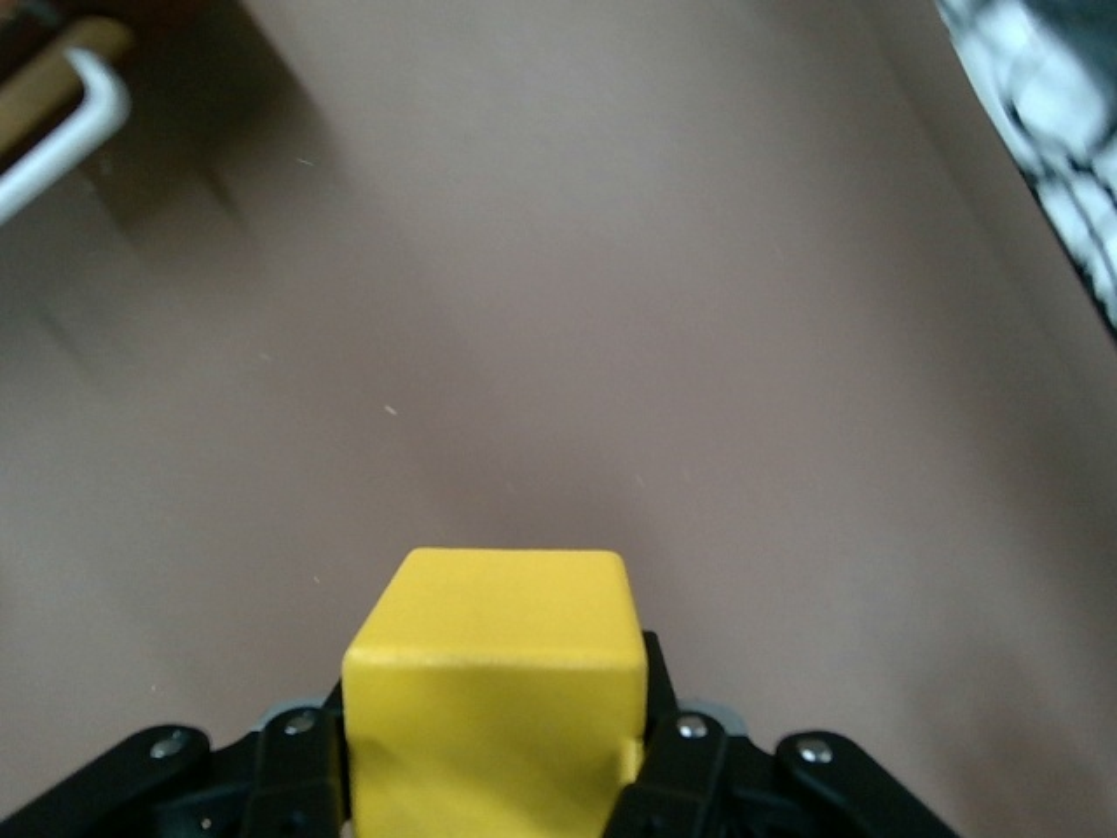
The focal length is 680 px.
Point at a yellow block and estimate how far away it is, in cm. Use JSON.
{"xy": [494, 671], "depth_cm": 11.6}
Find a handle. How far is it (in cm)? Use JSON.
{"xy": [98, 117], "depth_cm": 37.2}
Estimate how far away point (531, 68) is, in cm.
46.8
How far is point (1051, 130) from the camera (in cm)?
42.1
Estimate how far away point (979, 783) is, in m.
0.514
